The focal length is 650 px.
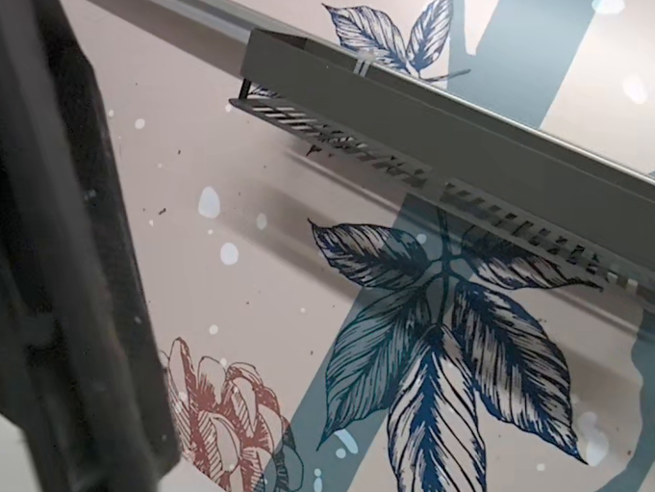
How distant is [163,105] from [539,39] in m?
0.399

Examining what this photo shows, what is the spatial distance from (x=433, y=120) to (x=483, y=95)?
0.631 feet

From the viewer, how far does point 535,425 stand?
2.084 ft

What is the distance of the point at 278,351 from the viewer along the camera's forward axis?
0.709m

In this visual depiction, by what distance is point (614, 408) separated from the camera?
62.0cm

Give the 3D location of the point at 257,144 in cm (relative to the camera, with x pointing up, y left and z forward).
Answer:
(10.2, 8.5, 74.5)

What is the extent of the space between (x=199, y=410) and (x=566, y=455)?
1.225 ft

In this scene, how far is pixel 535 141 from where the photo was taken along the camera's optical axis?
0.601m

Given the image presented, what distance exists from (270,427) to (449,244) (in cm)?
25.7

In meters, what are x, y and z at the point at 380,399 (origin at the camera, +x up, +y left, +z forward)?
(-0.150, -0.049, 0.674)

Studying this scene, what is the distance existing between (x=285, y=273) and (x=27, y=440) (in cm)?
66.4

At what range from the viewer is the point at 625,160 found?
645mm

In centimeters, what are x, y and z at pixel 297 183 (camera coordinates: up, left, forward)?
(6.0, 3.9, 72.8)

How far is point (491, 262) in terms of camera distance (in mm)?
665

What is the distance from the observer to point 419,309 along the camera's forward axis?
0.676 m

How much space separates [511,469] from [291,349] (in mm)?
241

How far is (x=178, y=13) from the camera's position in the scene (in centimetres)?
78.9

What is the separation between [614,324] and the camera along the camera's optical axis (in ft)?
2.068
